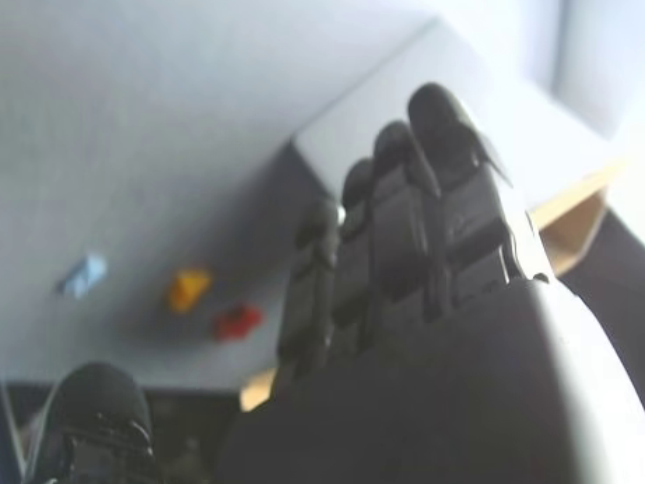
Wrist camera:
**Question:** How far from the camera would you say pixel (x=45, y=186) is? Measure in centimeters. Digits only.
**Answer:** 28.5

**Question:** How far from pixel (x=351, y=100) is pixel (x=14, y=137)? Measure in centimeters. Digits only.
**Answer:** 21.6

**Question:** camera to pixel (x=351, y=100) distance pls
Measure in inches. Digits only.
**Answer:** 13.7

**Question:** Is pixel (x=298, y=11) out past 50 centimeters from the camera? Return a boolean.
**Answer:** false

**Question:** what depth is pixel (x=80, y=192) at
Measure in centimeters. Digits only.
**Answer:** 30.1

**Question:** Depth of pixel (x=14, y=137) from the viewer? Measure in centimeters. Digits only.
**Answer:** 25.2

